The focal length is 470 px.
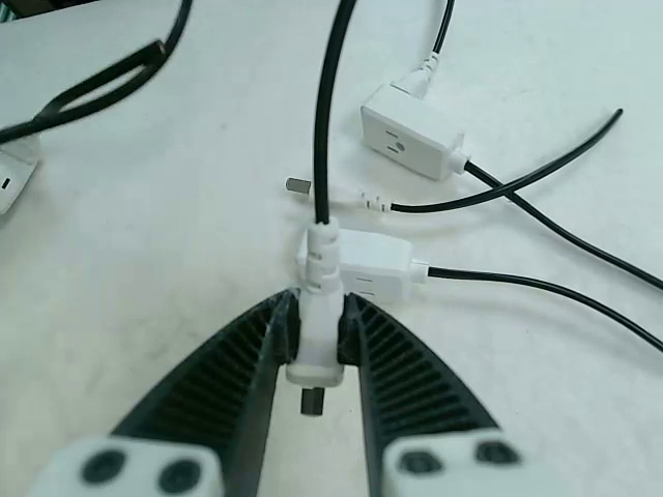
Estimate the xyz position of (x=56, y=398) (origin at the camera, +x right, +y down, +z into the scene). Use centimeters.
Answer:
(-13.9, 7.3, 22.7)

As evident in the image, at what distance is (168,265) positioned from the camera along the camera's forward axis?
24.4 centimetres

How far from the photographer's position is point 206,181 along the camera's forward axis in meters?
0.260

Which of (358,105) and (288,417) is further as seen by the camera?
(358,105)

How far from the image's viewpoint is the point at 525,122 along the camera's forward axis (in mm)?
235

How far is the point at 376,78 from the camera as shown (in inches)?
10.43

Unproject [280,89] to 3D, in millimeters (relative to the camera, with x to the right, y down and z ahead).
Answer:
(-36, -94, 276)

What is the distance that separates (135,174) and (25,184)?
0.243 feet

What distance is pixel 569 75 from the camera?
241mm

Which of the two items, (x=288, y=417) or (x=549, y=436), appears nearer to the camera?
(x=549, y=436)

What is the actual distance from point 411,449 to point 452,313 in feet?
0.439

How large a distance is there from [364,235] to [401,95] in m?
0.073

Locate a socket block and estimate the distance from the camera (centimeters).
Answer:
(364,264), 19.2 centimeters

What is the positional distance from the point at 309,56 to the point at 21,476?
266 millimetres

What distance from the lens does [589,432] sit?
178 mm

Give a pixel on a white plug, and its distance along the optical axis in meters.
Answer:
[314, 348], 0.134 meters

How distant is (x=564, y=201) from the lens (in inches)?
8.47

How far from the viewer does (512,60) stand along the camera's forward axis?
0.825ft

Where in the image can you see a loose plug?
[300, 186]

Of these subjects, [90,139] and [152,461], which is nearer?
[152,461]
